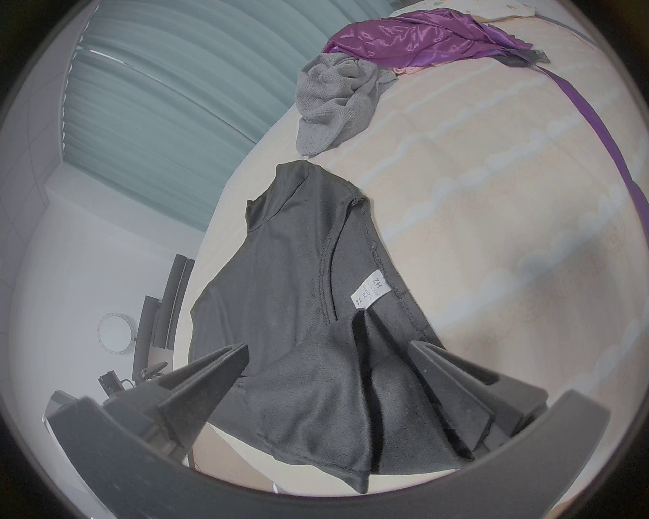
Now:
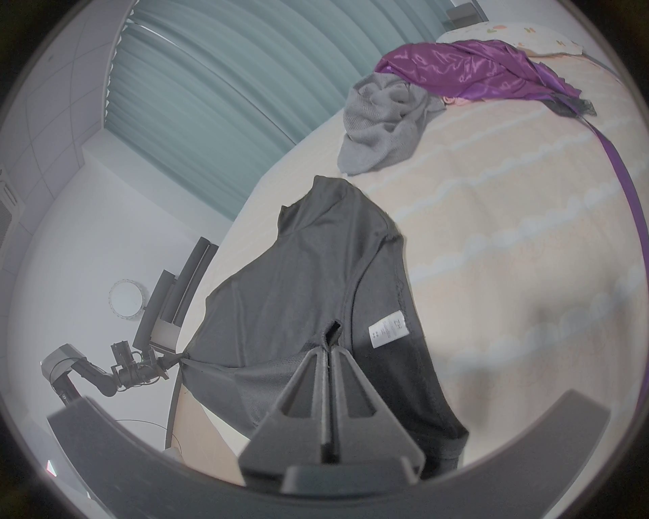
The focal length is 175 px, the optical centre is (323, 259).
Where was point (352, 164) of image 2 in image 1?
[311, 144]
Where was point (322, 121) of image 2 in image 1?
[281, 115]
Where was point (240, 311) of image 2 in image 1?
[224, 315]
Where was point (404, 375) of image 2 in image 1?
[396, 336]
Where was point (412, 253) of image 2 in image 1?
[381, 212]
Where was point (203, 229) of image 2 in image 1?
[178, 246]
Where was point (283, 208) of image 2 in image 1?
[249, 202]
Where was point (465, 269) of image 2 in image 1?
[438, 214]
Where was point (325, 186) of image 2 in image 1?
[287, 171]
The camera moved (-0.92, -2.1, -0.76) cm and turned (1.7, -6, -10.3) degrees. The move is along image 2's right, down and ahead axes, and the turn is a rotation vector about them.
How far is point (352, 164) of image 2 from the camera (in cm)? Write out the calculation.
Same point in image 1: (311, 144)
Lens distortion: too large to triangulate
Estimated depth ≈ 28.4 cm
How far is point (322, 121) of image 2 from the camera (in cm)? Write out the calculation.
Same point in image 1: (281, 115)
Lens distortion: too large to triangulate
Estimated depth ≈ 121.0 cm
